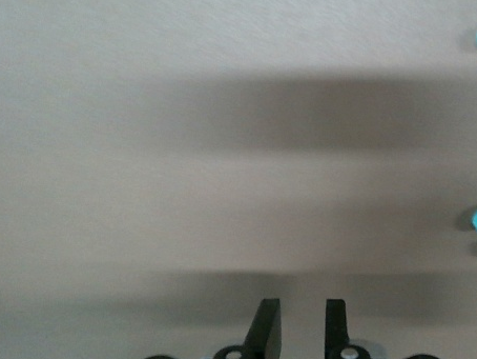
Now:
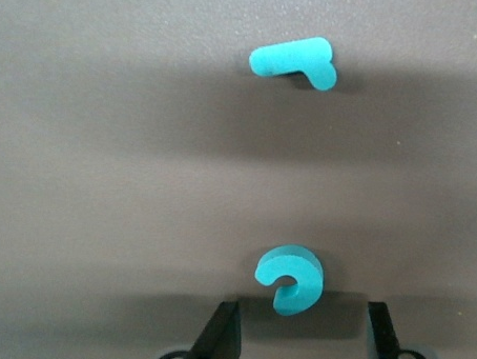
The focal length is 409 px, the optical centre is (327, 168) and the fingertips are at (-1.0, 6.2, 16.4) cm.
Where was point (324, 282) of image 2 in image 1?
out of view
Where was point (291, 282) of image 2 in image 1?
out of view
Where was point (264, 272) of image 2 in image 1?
out of view
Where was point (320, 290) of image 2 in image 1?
out of view
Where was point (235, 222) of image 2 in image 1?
[451, 184]
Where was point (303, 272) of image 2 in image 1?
out of view
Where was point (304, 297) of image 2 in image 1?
out of view
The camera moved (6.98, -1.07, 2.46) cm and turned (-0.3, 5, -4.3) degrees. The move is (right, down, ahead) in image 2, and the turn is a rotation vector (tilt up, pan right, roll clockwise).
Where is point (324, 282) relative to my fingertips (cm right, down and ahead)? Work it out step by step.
In image 1: out of view, so can't triangulate
Depth ~ 15.5 cm
Right of the camera = (x - centre x) * depth / focal length = (324 - 327) * 15.5 / 409 = -0.1 cm
Down from the camera = (y - centre y) * depth / focal length = (282 - 168) * 15.5 / 409 = 4.3 cm
From the fingertips = (right, down, depth) - fingertips = (-0.1, 4.3, 15.5) - (-1.0, 6.2, 16.4) = (0.9, -1.9, -0.9) cm
Between the fingers? no
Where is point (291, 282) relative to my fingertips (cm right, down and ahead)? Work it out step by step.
In image 1: out of view, so can't triangulate
Depth ~ 15.4 cm
Right of the camera = (x - centre x) * depth / focal length = (291 - 327) * 15.4 / 409 = -1.4 cm
Down from the camera = (y - centre y) * depth / focal length = (282 - 168) * 15.4 / 409 = 4.3 cm
From the fingertips = (right, down, depth) - fingertips = (-1.4, 4.3, 15.4) - (-1.0, 6.2, 16.4) = (-0.4, -1.9, -1.0) cm
Between the fingers? no
